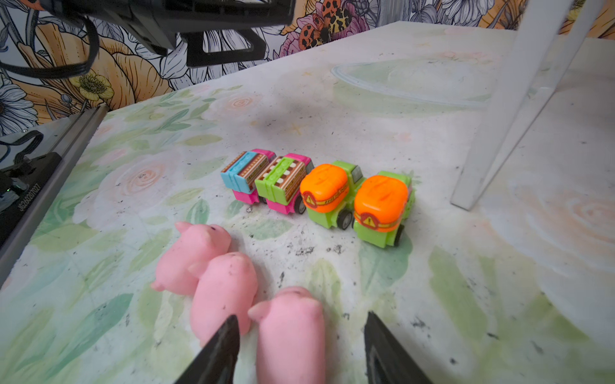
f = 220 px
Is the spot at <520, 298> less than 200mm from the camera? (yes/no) yes
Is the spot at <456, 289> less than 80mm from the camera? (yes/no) no
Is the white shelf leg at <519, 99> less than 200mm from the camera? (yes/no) yes
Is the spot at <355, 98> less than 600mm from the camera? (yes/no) yes
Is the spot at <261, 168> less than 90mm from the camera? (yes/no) no
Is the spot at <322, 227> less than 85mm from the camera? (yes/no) no
